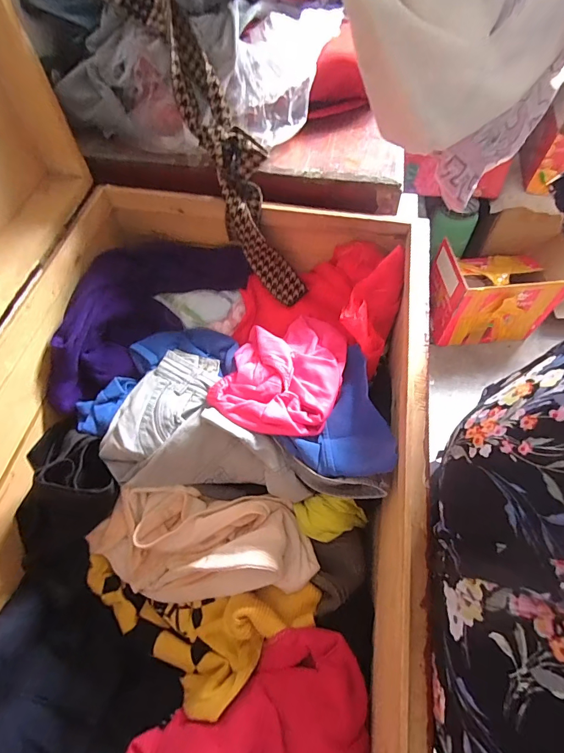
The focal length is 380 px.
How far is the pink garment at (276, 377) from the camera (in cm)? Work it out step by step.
Edge pixels: (208, 391), (340, 391)
Real span ≈ 16.4 cm
Apparent span = 340 − 208 = 132 px
Distance = focal length × real span ÷ apparent span = 380 × 16.4 ÷ 132 = 47.2 cm
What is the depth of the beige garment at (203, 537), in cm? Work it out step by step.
Edge pixels: (88, 549), (310, 542)
Real span ≈ 27.6 cm
Apparent span = √((310 − 88)² + (549 − 542)²) = 222 px
Distance = focal length × real span ÷ apparent span = 380 × 27.6 ÷ 222 = 47.2 cm
